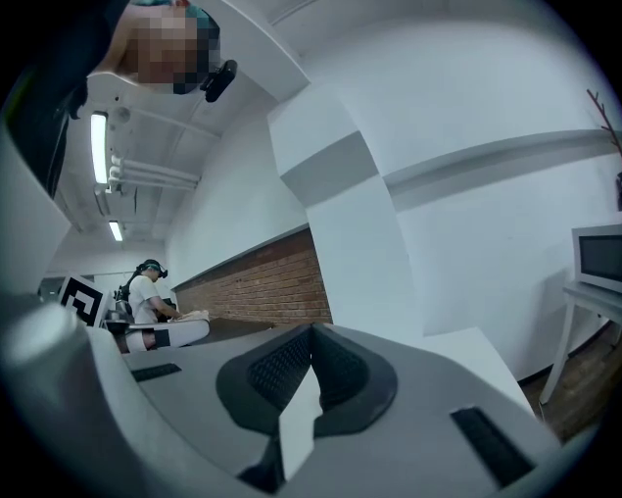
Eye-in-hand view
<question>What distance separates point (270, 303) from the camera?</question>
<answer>That's 118.5cm.</answer>
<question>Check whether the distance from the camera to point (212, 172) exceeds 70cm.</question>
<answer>Yes.</answer>
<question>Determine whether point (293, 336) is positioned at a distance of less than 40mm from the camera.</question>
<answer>No.</answer>
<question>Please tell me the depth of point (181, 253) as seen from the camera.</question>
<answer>That's 226.4cm.</answer>
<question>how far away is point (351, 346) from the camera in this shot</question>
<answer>About 7.3cm from the camera.</answer>
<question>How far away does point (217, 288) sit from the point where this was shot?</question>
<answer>Roughly 172.5cm from the viewpoint.</answer>
